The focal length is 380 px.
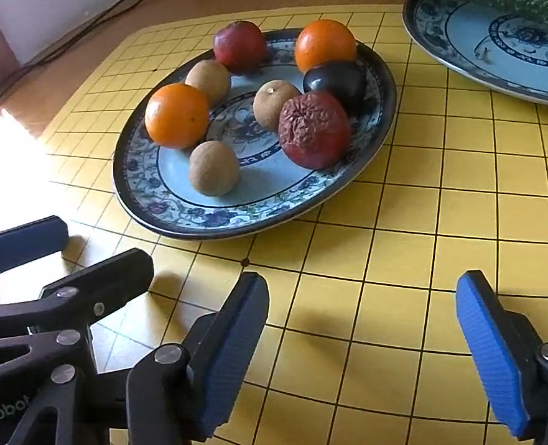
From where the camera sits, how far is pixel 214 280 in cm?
15.1

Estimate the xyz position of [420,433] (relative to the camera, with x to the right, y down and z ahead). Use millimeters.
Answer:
(40, 66, 99)

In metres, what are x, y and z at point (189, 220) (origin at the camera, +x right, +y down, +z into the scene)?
(-0.036, 0.000, 0.160)

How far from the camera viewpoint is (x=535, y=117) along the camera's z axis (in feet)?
0.48

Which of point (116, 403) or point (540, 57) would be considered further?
point (540, 57)

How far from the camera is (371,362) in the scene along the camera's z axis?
0.381ft

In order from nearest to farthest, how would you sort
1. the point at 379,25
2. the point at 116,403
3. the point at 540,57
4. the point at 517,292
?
the point at 116,403 < the point at 517,292 < the point at 540,57 < the point at 379,25

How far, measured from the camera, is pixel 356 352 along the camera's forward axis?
12.0 centimetres

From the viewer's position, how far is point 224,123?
198 mm

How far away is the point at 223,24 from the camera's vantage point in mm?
285

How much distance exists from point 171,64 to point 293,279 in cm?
20.7

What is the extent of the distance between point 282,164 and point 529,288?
114 millimetres

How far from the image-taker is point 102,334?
15.2 cm

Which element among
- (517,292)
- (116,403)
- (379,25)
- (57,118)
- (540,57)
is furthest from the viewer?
(57,118)

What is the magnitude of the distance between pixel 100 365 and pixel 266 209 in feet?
0.33

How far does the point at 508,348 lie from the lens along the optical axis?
0.226ft

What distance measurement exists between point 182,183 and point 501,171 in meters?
0.14

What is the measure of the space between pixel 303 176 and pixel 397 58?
101mm

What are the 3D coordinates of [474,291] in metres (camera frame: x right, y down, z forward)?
(0.053, 0.020, 0.093)

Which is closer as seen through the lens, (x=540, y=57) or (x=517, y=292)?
(x=517, y=292)

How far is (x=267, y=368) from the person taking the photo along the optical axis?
0.412 ft

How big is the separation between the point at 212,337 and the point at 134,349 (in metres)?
0.07

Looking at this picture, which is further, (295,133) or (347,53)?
(347,53)
